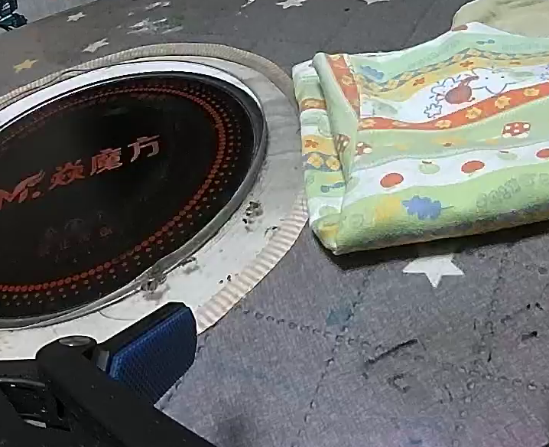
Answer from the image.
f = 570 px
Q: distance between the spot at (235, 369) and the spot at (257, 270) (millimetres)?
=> 49
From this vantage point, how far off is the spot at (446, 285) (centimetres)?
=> 21
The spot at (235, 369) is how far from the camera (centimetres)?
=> 21
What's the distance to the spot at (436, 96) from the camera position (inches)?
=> 11
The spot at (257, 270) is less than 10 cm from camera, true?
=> no
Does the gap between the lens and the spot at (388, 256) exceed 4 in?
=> yes
